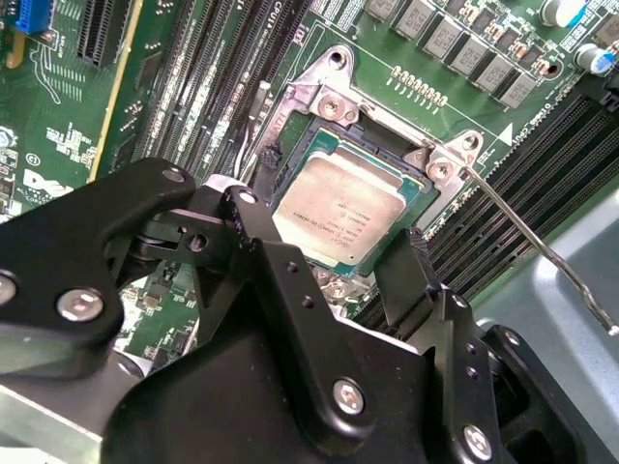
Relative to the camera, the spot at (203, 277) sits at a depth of 108 millimeters.
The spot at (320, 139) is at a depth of 133 millimeters.
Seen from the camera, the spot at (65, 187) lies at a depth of 152 millimeters.
